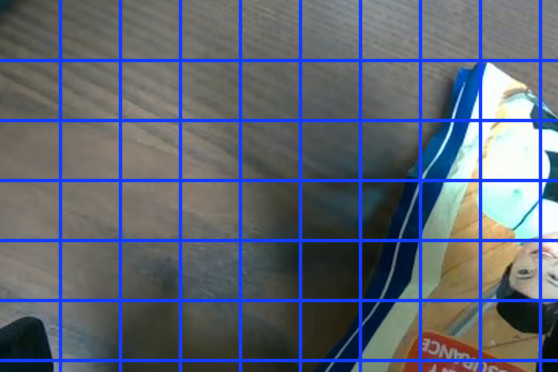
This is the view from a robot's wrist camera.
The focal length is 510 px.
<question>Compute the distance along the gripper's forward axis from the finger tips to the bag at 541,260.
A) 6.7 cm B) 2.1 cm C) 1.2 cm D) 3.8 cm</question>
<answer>D</answer>
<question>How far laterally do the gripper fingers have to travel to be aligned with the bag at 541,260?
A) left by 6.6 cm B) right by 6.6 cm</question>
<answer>B</answer>
